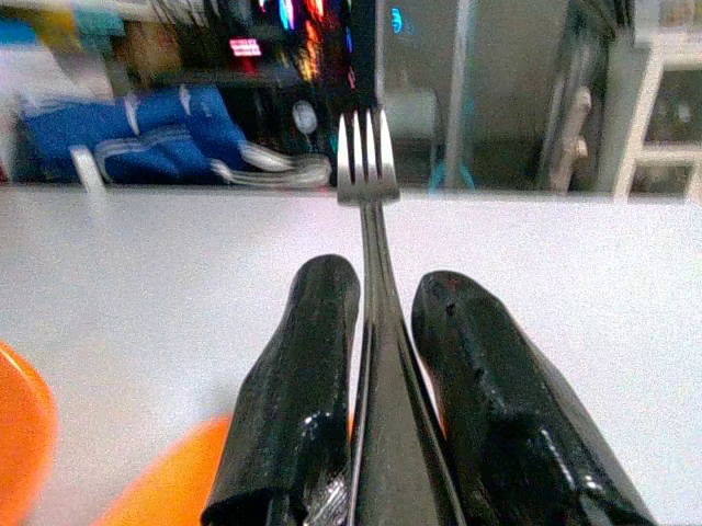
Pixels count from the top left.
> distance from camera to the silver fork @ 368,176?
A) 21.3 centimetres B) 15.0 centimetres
B
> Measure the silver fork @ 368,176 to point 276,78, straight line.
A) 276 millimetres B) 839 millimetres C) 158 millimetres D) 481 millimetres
B
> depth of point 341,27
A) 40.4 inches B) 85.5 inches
A
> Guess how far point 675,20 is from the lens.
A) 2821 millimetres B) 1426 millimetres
B
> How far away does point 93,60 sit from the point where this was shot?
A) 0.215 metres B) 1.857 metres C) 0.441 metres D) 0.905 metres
D
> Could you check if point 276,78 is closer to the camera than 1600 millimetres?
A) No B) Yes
B
